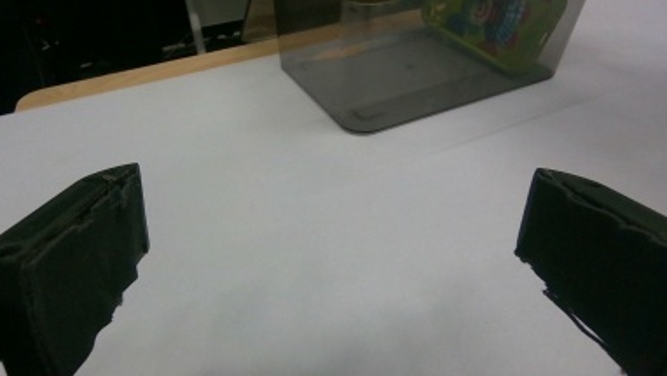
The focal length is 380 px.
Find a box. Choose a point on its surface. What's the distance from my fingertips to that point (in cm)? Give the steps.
Where the fingertips would meet: pixel (329, 191), depth ≈ 11.4 cm
Box: pixel (418, 34), depth ≈ 25.9 cm
Ahead = object depth - fingertip depth = 25.9 - 11.4 = 14.5 cm
Right of the fingertips ≈ 7.4 cm
Down from the fingertips ≈ -9.8 cm
Straight-line distance = √(ahead² + right² + down²) = √(14.5² + 7.4² + (-9.8)²) = 19.0 cm
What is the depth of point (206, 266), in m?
0.21
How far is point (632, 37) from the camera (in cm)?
41.0
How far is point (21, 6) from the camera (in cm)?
110.6
